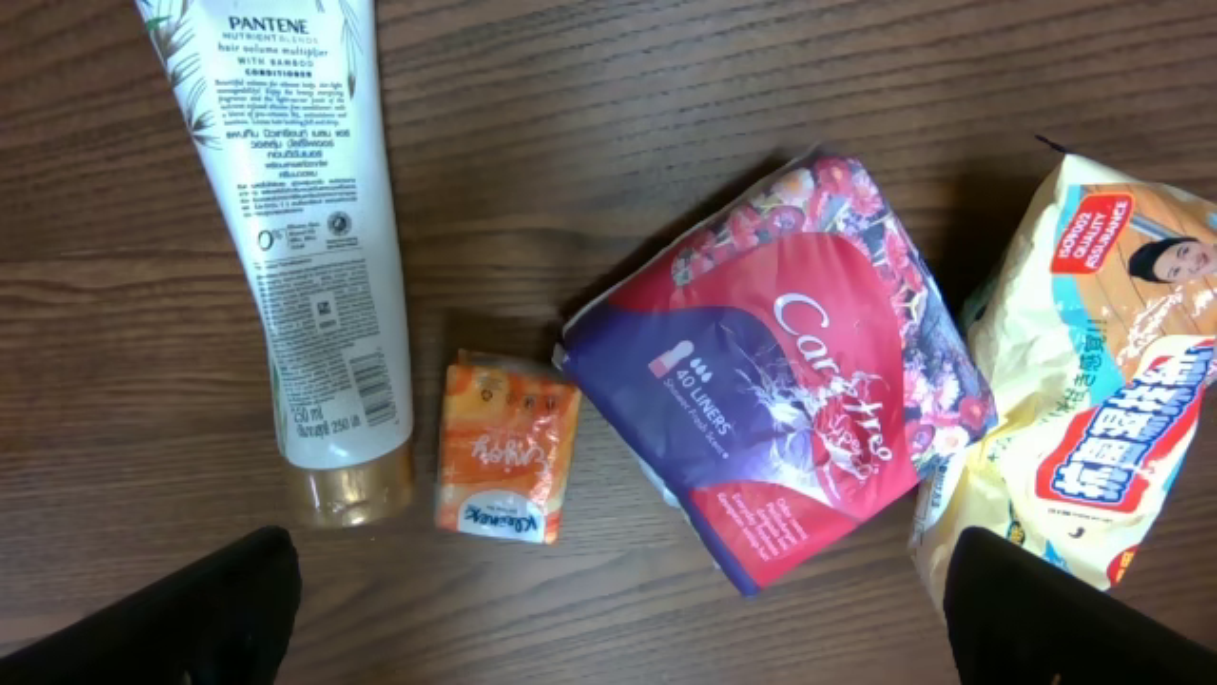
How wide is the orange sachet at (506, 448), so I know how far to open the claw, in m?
0.052 metres
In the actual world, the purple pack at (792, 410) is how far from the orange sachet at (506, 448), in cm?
11.0 centimetres
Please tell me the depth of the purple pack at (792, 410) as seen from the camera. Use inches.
8.4 inches
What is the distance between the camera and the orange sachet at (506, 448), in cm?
24.4 centimetres
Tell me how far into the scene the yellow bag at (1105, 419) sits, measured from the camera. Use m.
0.241 metres
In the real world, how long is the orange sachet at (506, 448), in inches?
3.0 inches
